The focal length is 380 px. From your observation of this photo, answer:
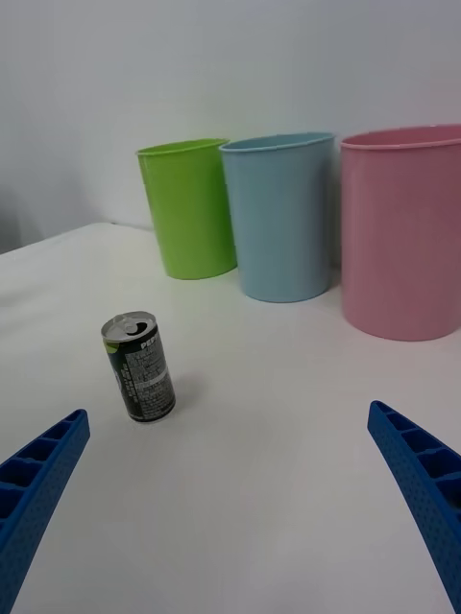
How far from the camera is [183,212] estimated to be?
2.075 feet

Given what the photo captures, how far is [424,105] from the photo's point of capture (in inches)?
18.55

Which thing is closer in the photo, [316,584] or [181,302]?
[316,584]

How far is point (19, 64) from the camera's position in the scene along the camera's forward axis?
41.66 inches

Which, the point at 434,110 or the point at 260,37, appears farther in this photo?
the point at 260,37

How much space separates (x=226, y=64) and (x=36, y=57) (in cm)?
66.7

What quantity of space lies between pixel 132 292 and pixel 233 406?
35.9 centimetres

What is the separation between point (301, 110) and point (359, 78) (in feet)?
0.33

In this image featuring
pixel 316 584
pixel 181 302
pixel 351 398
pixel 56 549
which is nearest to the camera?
pixel 316 584

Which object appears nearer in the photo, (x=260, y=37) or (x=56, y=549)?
(x=56, y=549)

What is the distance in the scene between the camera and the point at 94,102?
35.76 inches

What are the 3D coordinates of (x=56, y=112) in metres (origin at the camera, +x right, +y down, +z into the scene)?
(-0.476, -0.552, 1.042)

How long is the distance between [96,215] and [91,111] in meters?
0.30

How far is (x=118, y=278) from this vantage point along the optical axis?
29.19 inches

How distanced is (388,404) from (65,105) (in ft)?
3.51

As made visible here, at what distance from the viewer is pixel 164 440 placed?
0.36 metres

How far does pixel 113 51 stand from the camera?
2.591 ft

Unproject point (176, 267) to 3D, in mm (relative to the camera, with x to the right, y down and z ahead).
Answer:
(-92, -78, 693)

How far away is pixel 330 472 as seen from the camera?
0.31m

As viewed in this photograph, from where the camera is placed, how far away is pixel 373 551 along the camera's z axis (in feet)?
0.83

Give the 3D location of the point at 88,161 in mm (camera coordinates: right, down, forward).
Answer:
(-383, -413, 1044)

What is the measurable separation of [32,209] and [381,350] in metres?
1.45

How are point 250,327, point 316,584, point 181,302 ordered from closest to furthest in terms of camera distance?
point 316,584 < point 250,327 < point 181,302
